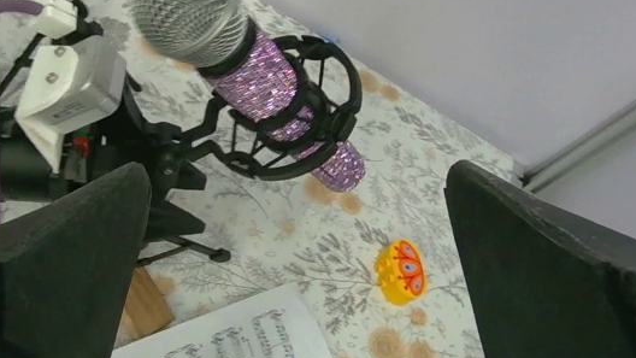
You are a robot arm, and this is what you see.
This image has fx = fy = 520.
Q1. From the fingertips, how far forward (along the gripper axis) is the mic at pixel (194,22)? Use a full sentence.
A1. The fingertips would come level with the mic at pixel (194,22) after a forward move of 9.8 centimetres.

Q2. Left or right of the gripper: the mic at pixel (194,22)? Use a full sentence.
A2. With the gripper as reference, the mic at pixel (194,22) sits to the left.

